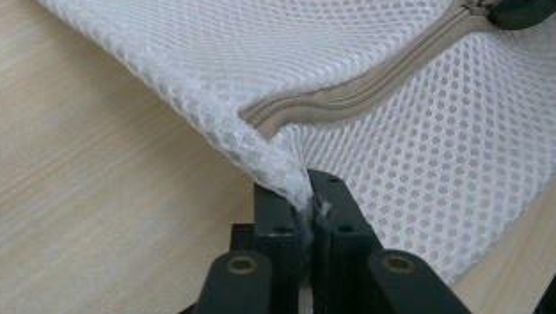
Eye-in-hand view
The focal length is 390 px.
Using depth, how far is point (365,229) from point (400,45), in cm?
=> Approx. 10.0 cm.
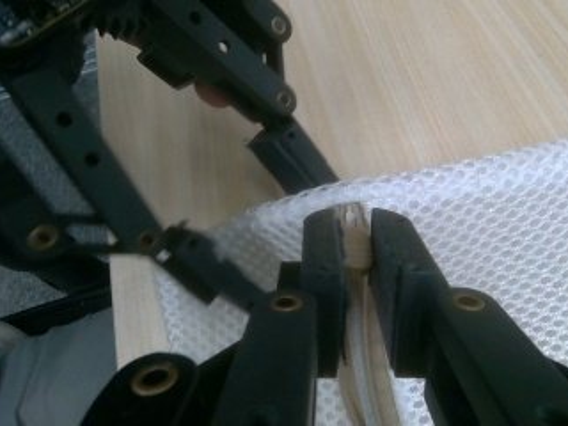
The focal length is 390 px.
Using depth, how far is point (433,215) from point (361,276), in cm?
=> Approx. 5.5 cm.
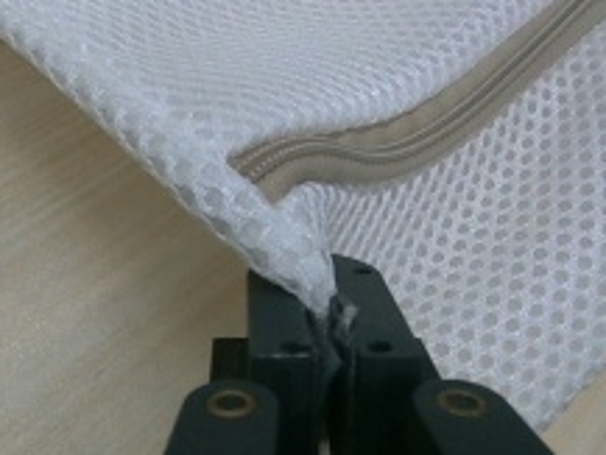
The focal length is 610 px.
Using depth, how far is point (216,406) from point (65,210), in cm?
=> Approx. 7.9 cm.
